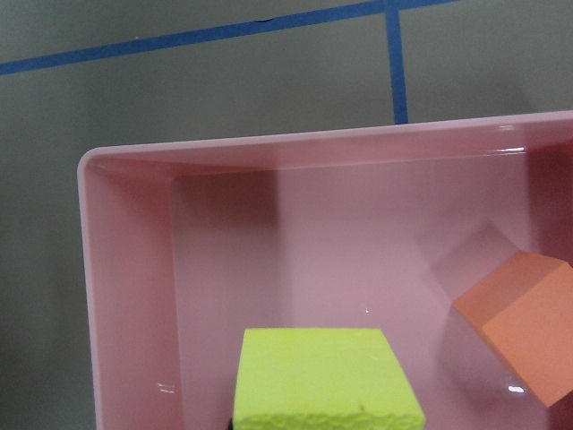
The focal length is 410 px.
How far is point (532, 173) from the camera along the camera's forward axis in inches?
11.73

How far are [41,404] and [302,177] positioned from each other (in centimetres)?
31.1

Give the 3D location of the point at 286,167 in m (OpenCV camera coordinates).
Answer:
(-0.001, -0.036, 0.323)

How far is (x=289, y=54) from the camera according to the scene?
0.323 metres

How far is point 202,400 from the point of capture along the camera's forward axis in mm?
344

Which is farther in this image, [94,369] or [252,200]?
[252,200]

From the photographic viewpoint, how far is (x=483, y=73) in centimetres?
30.2

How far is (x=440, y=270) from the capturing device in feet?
1.019

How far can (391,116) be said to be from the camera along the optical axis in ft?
1.028

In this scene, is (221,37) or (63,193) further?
(63,193)

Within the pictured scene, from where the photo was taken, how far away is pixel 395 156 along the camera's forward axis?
299 millimetres

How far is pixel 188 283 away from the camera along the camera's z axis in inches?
13.43

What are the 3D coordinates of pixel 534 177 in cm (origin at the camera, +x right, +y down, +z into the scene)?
(17.9, -2.6, 29.8)

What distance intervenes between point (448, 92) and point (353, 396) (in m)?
0.262

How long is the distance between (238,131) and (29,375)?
0.290 metres

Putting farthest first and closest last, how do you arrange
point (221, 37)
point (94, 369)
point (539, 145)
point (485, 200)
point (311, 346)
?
point (221, 37)
point (485, 200)
point (539, 145)
point (94, 369)
point (311, 346)

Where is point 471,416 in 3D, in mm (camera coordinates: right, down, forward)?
(140, 154, 312)

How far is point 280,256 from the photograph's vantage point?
32.8 centimetres

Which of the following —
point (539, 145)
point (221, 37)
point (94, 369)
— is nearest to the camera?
point (94, 369)

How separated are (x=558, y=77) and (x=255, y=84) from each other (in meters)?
0.222

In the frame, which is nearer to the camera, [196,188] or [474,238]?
[474,238]

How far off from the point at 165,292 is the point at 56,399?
155 mm

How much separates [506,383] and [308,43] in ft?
0.979
